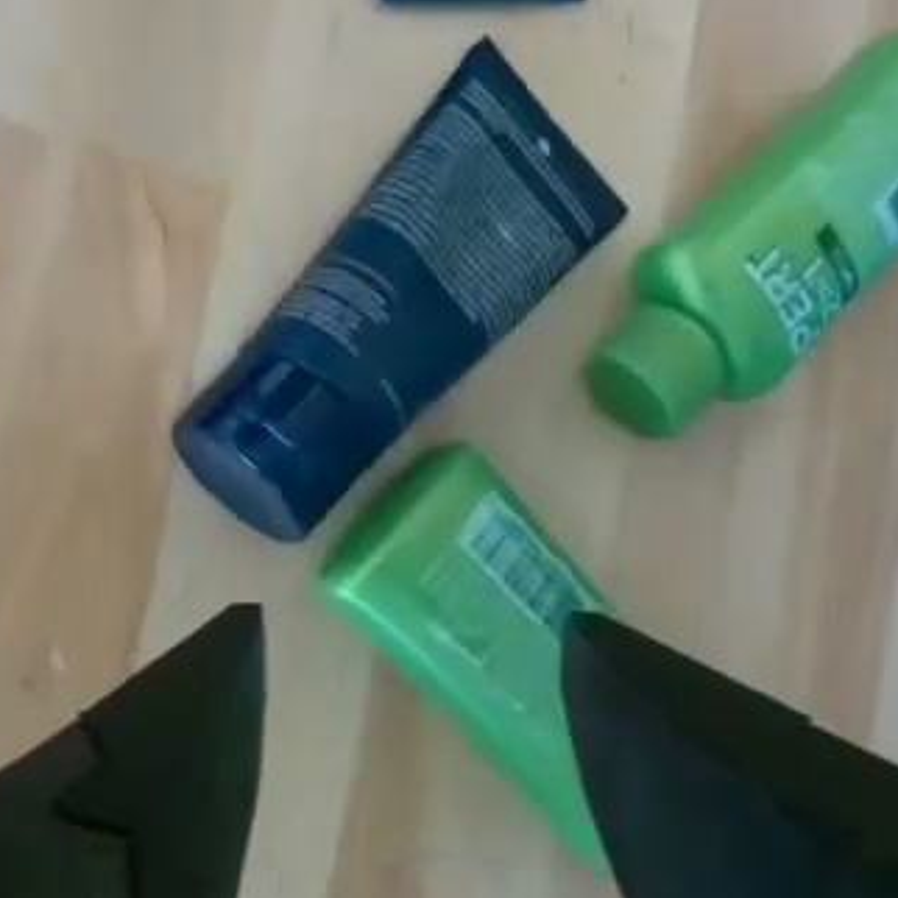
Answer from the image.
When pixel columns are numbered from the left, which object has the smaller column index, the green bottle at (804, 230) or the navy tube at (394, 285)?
The navy tube

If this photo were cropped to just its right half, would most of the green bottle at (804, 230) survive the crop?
Yes

